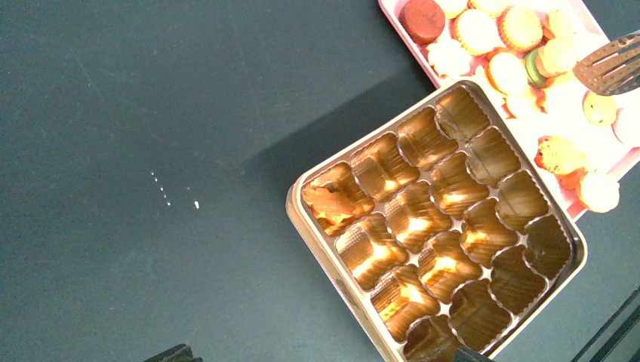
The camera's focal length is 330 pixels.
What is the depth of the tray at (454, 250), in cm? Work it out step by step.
True size ≈ 17.8 cm
Opposite edges: (372, 132), (511, 339)
Size in pixels = √((511 - 372)² + (339 - 132)²) = 249 px
Depth = focal length · true size / size in pixels = 330 · 17.8 / 249 = 23.6 cm
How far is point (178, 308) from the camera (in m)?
0.24
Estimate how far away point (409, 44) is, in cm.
30.4
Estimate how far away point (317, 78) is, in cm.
29.2
